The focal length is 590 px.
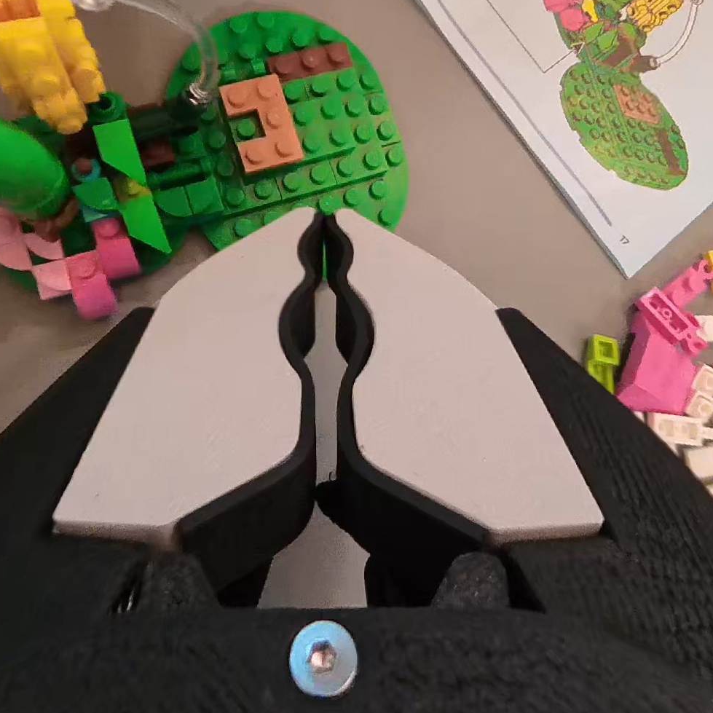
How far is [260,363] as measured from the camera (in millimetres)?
86

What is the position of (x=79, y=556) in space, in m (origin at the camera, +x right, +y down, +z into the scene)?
(-0.029, 0.020, 0.065)

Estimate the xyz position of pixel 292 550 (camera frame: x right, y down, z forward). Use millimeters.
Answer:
(-18, 47, 163)

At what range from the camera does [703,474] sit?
7.37 inches

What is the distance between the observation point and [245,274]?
101 millimetres

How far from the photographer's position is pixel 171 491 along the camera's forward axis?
7.0cm

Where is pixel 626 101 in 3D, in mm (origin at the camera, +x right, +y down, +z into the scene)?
(88, -86, 185)

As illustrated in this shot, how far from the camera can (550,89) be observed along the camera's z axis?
0.585 feet

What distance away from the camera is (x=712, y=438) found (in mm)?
188

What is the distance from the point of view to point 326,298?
6.42 inches

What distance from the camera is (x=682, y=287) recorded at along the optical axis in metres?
0.19

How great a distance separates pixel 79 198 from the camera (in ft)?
0.40
